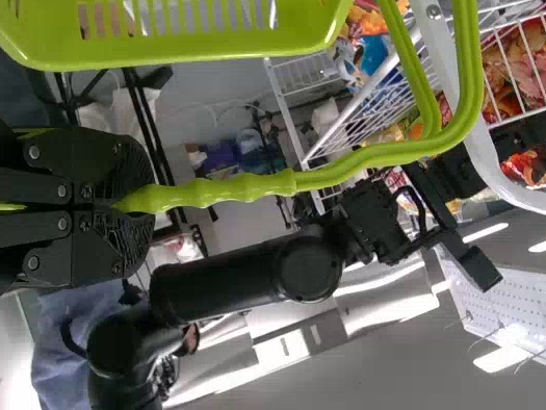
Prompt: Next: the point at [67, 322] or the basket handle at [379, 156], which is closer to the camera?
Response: basket handle at [379, 156]

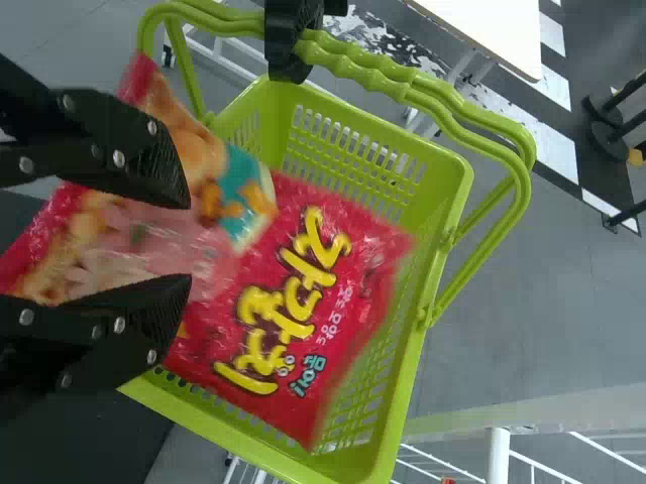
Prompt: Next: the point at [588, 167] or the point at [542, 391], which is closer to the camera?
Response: point at [542, 391]

